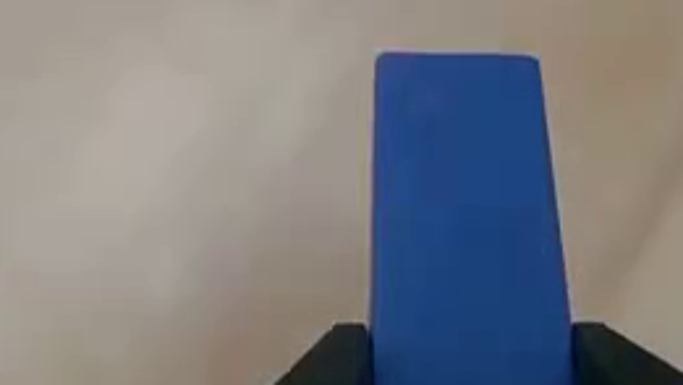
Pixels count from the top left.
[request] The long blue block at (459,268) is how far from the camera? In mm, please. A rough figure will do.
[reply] 105
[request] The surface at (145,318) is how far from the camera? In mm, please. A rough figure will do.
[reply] 224
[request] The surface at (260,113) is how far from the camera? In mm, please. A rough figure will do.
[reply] 233
